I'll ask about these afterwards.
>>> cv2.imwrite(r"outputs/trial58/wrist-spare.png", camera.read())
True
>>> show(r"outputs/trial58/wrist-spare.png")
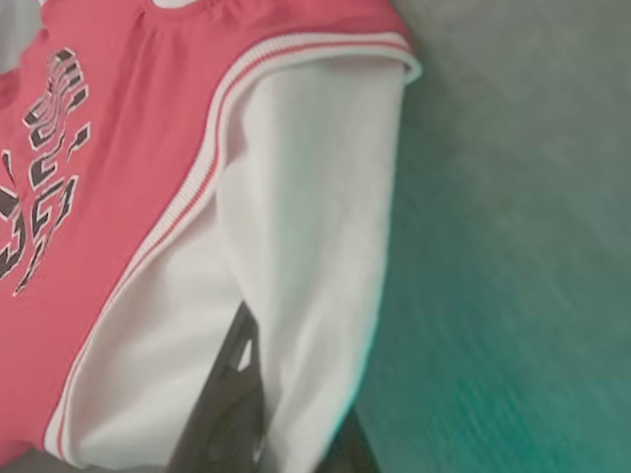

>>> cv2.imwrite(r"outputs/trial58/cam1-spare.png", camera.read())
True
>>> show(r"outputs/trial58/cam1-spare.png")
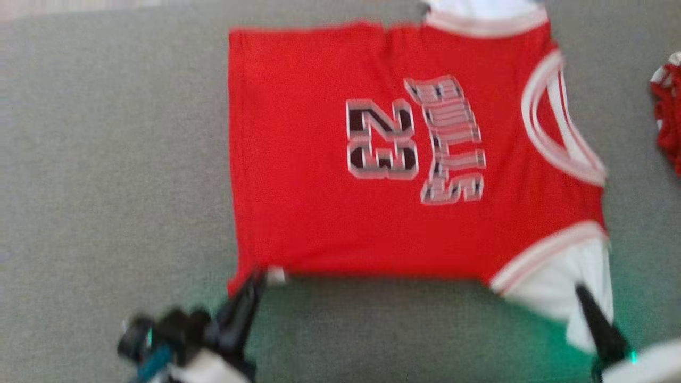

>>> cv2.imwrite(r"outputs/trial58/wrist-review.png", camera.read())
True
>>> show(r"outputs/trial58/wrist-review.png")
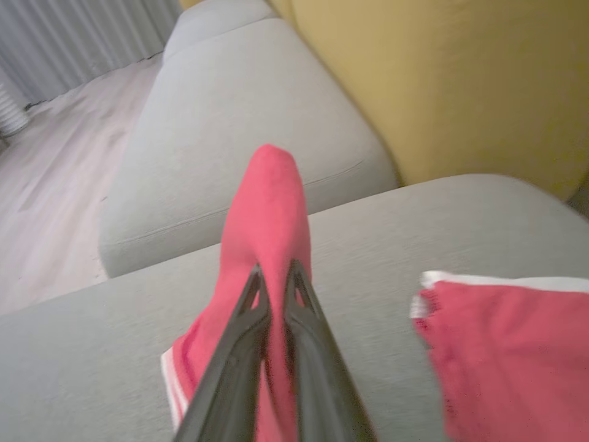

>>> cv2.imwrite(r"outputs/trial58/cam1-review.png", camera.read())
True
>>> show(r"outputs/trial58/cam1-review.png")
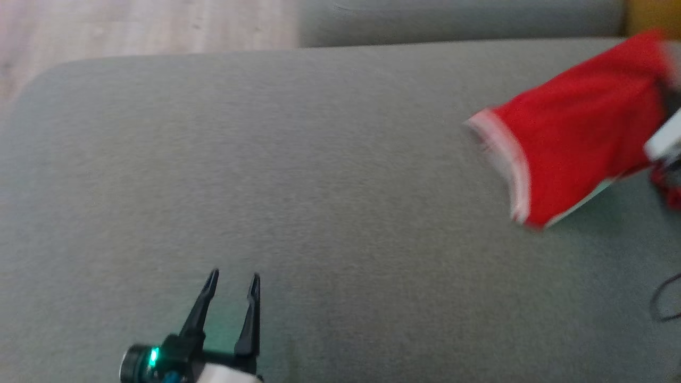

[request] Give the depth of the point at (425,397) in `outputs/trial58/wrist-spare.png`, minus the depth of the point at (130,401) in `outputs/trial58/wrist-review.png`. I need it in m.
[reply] -0.125
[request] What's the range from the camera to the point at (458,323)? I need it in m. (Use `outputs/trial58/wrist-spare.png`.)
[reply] 0.120
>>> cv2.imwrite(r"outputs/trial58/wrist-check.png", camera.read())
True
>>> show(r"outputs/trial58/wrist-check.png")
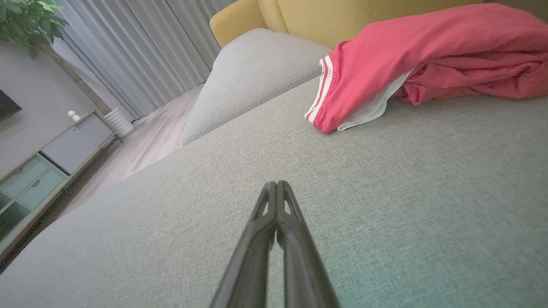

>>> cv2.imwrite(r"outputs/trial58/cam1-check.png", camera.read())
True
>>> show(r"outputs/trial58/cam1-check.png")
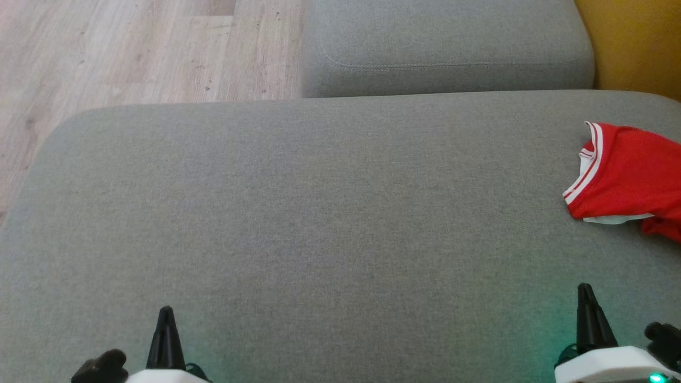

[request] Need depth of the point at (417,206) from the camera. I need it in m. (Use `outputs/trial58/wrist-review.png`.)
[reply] 0.355
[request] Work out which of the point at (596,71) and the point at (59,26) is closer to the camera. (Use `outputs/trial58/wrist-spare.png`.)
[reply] point at (596,71)
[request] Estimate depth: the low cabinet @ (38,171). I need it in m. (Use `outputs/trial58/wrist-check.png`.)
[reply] 1.682
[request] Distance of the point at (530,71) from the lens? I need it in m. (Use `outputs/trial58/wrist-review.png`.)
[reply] 0.382
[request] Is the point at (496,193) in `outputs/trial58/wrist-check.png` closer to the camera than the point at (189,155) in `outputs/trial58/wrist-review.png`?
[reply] yes
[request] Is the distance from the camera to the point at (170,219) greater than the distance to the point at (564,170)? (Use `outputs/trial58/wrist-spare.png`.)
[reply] yes
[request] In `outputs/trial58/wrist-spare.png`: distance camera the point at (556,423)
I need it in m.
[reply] 0.104
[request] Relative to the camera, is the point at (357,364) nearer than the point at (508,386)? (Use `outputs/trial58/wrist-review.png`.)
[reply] no
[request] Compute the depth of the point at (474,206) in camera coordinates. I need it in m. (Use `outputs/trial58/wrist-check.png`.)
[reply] 0.132
